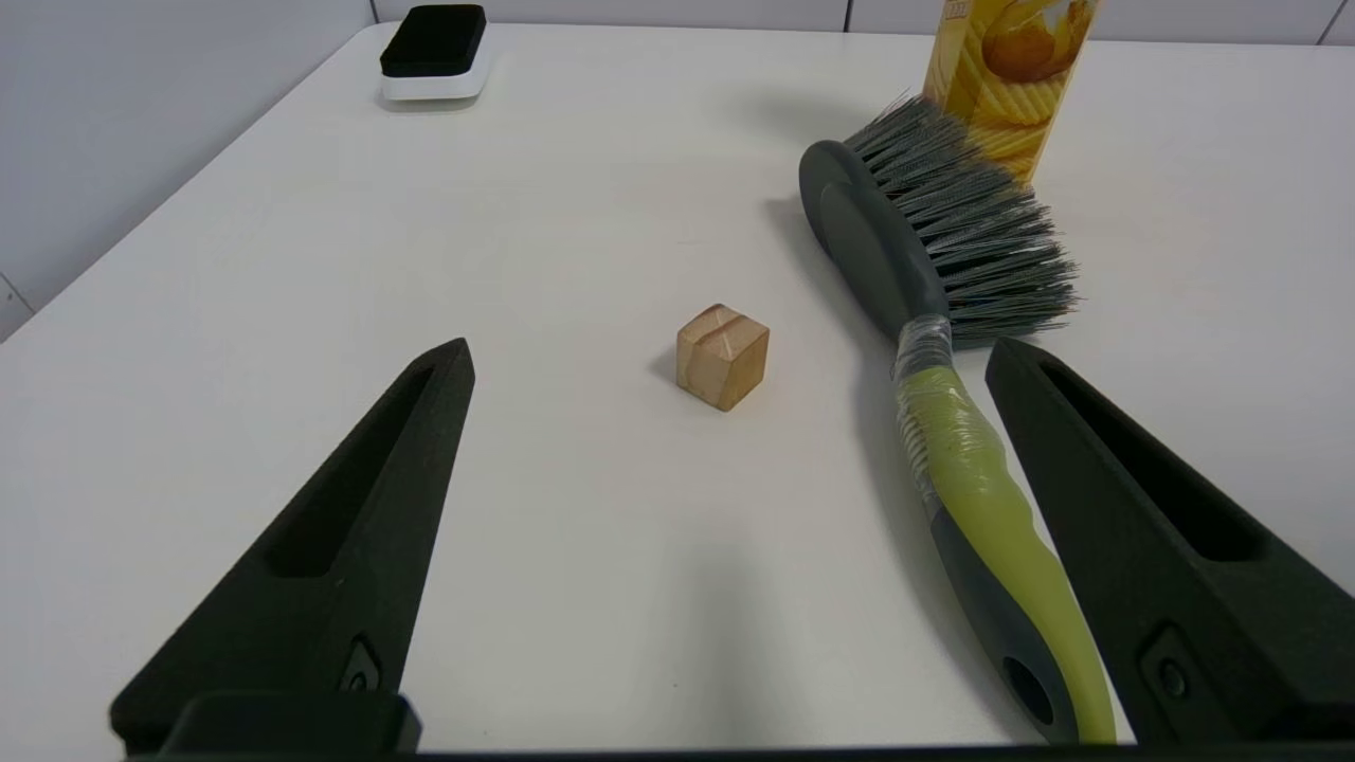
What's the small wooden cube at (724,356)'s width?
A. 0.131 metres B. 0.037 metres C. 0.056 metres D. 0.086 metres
B.

